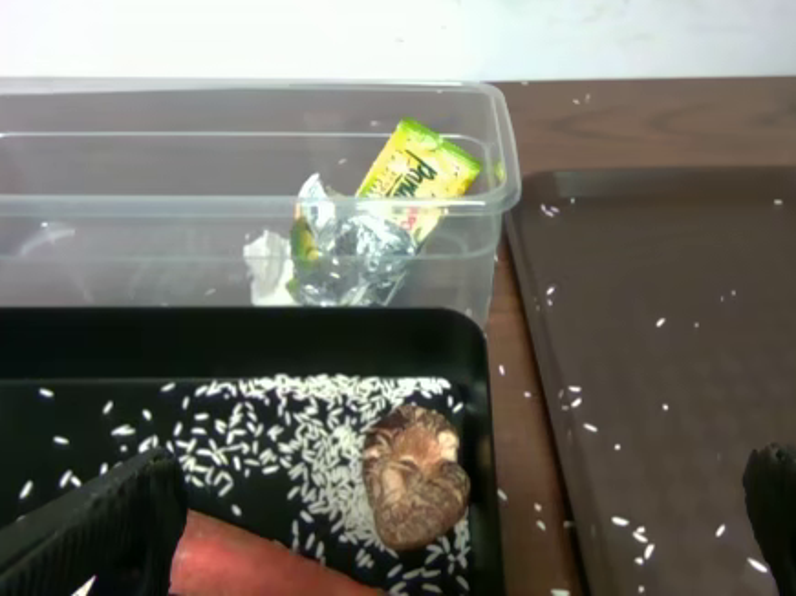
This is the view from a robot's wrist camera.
the carrot lateral offset from jaws:
8.2 cm to the left
the carrot forward separation from fingertips along the gripper's axis:
6.6 cm
the carrot height off gripper centerline, wrist view:
10.7 cm down
